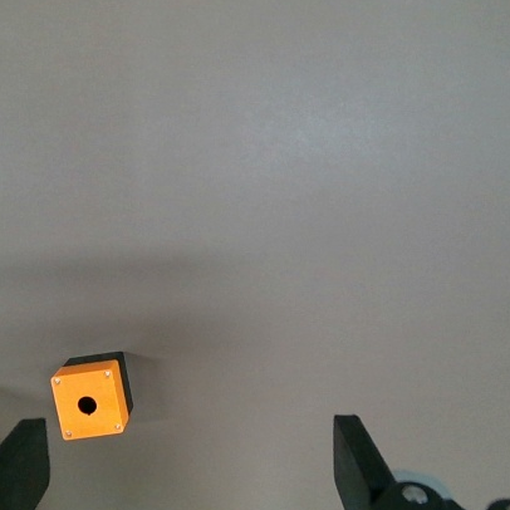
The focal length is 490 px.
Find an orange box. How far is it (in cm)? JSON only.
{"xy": [89, 387], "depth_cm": 55.0}
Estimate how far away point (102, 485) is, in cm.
63.3
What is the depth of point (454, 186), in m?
0.574
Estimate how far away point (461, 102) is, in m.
0.561
